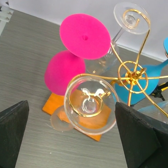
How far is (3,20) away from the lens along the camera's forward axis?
576 mm

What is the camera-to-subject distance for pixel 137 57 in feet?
0.903

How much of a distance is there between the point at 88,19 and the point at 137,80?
0.397 ft

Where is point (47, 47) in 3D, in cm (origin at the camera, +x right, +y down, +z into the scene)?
(-14.1, -13.9, 58.9)

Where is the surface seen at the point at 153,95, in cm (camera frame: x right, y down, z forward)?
(28.3, 4.7, 64.6)

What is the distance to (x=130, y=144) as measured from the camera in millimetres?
108

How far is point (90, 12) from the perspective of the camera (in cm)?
59.8

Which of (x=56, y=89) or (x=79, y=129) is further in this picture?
(x=56, y=89)

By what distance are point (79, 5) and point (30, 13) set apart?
0.205m

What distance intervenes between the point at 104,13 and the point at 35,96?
0.403 metres

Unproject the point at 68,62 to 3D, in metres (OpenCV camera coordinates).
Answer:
(-0.028, -0.038, 0.267)

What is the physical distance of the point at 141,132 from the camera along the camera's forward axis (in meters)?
0.092

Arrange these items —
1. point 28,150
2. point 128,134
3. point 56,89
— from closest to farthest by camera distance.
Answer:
point 128,134 < point 56,89 < point 28,150

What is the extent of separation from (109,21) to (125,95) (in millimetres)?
363

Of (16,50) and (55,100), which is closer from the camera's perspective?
(55,100)

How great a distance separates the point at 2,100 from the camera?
46.7 centimetres

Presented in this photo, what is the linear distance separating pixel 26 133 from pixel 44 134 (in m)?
0.056

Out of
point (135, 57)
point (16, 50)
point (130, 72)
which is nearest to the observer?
point (130, 72)

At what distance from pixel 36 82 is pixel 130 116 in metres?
0.460

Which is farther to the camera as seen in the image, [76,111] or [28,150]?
[28,150]

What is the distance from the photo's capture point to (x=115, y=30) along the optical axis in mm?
665

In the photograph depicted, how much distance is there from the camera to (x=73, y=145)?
49.2 cm

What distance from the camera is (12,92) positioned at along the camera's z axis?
0.485 metres
